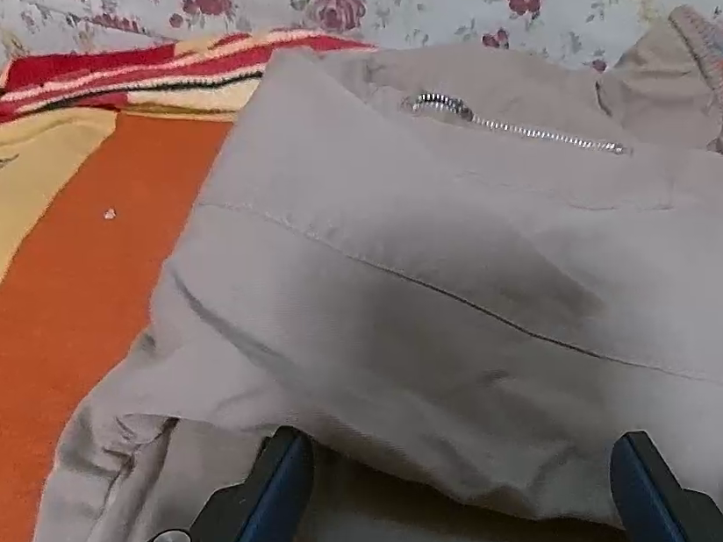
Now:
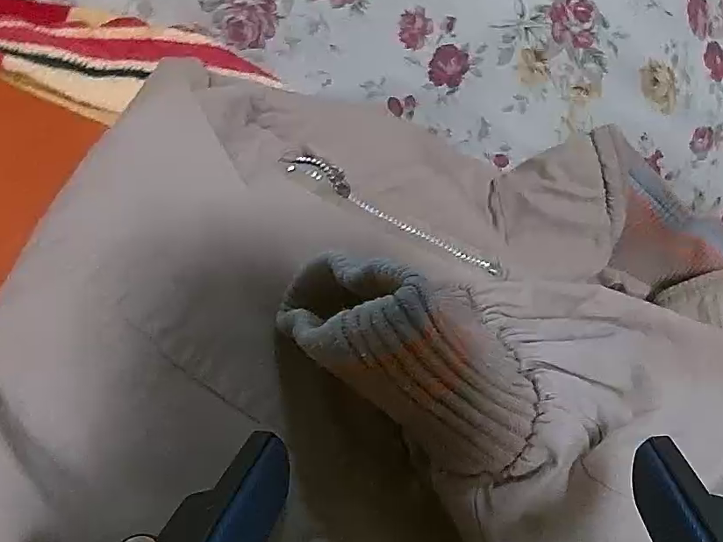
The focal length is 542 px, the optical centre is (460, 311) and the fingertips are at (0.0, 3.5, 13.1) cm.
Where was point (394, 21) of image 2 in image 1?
out of view
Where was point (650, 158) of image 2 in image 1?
out of view
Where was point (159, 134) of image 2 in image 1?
[289, 104]
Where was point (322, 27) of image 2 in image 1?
out of view
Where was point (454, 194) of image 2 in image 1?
[565, 96]
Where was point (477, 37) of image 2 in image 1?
out of view
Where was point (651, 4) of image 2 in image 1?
out of view
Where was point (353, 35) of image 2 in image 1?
out of view
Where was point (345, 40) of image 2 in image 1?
out of view
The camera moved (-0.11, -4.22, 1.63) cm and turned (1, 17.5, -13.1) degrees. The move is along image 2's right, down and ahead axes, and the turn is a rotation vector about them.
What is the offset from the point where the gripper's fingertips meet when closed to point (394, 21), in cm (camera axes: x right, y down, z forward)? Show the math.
Match in image 1: out of view, so can't triangulate
Depth by eye ≈ 22.3 cm
Right of the camera ≈ -3.0 cm
Down from the camera ≈ -13.4 cm
From the fingertips = (right, down, depth) - fingertips = (-3.0, -13.4, 22.3) - (0.0, 3.5, 13.1) = (-3.0, -16.9, 9.2) cm
Between the fingers? no
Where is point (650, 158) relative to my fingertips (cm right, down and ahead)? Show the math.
Match in image 1: out of view, so can't triangulate
Depth by eye ≈ 27.1 cm
Right of the camera ≈ 10.2 cm
Down from the camera ≈ -8.3 cm
From the fingertips = (right, down, depth) - fingertips = (10.2, -8.3, 27.1) - (0.0, 3.5, 13.1) = (10.2, -11.8, 14.0) cm
Between the fingers? no
